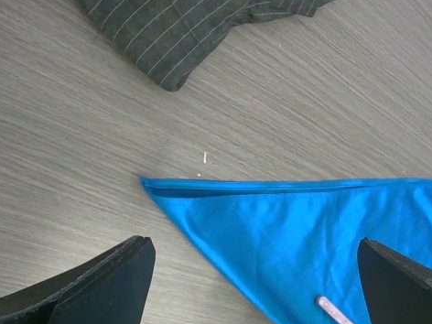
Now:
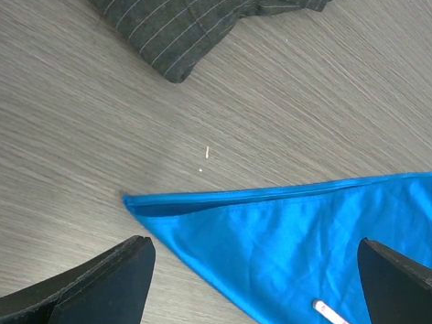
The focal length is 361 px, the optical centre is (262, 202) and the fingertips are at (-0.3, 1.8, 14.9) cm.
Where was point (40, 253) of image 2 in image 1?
[46, 259]
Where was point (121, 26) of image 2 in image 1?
[117, 38]
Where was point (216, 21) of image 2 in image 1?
[209, 30]
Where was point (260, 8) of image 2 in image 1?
[252, 16]
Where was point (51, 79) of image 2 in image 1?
[52, 91]
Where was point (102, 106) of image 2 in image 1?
[102, 116]
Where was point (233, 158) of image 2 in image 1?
[231, 162]
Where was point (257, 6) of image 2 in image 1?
[249, 15]
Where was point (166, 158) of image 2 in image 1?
[164, 164]
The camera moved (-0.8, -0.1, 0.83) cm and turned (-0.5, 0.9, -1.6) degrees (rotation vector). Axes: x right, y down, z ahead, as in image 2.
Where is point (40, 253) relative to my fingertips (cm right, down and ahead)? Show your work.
In image 1: (46, 259)
Lens distortion: small
With the camera's turn undone = (46, 259) rotated by (0.5, -0.9, 1.6) degrees = (37, 250)
Parallax in x = 37 − 40 = -3 px, too small to triangulate
Estimated depth ≈ 27.0 cm
Right of the camera ≈ -16.8 cm
Down from the camera ≈ 3.9 cm
Offset = (right, down, depth) − fingertips = (-16.8, 3.9, 27.0) − (-0.3, 1.8, 14.9) = (-16.5, 2.1, 12.1) cm
Is that point where the fingertips would close? no
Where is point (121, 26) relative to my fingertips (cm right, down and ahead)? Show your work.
In image 1: (117, 38)
Lens distortion: small
With the camera's turn undone = (117, 38) rotated by (0.5, -0.9, 1.6) degrees = (115, 29)
Parallax in x = 115 − 121 = -6 px, too small to triangulate
Estimated depth ≈ 26.0 cm
Right of the camera ≈ -10.3 cm
Down from the camera ≈ -12.9 cm
Offset = (right, down, depth) − fingertips = (-10.3, -12.9, 26.0) − (-0.3, 1.8, 14.9) = (-10.0, -14.7, 11.1) cm
Is that point where the fingertips would close? no
